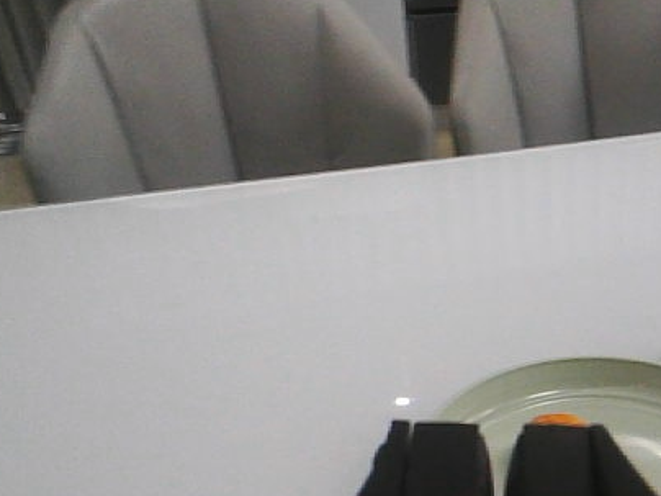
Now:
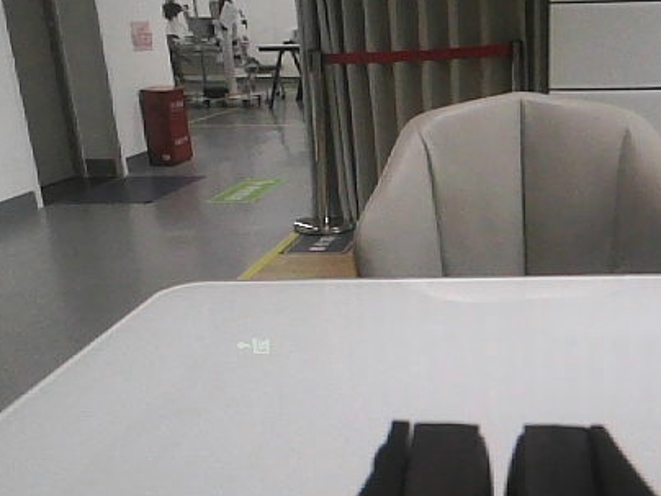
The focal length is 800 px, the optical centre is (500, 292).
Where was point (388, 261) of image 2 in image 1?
[71, 177]
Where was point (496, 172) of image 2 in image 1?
[182, 64]
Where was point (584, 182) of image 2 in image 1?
[285, 69]
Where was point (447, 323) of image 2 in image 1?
[147, 250]
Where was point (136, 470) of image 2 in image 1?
out of view
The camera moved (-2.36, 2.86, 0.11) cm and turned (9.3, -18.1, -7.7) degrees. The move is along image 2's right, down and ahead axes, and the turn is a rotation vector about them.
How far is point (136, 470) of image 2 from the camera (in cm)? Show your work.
Match in image 1: out of view, so can't triangulate
Estimated depth ≈ 52.0 cm
